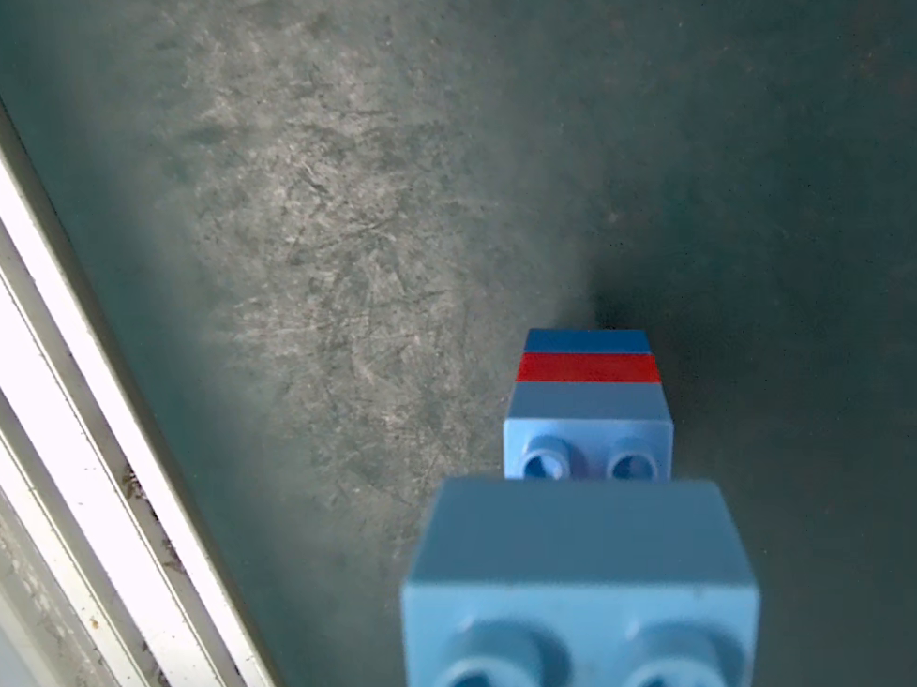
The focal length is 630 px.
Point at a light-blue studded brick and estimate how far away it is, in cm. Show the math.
Pixel: (583, 603)
Opposite edges: (408, 681), (750, 685)
Span in the image = √((750 − 408)² + (685 − 681)²) = 342 px
Real span ≈ 3.1 cm
Distance = focal length × real span / span in the image = 630 × 3.1 / 342 = 5.7 cm
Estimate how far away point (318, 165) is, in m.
0.20
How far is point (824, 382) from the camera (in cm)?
21.4
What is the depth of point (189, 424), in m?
0.22
